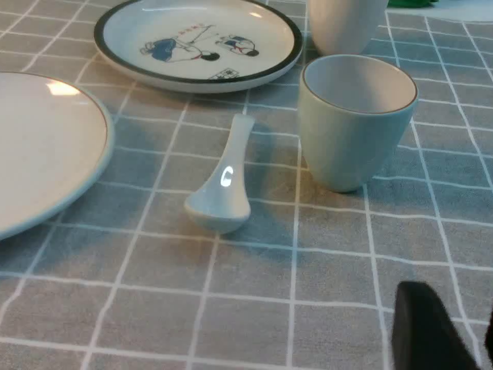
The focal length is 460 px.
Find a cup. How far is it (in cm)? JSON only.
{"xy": [356, 117], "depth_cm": 27.3}
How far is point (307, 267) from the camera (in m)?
0.282
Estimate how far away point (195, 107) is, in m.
0.393
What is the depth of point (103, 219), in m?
0.292
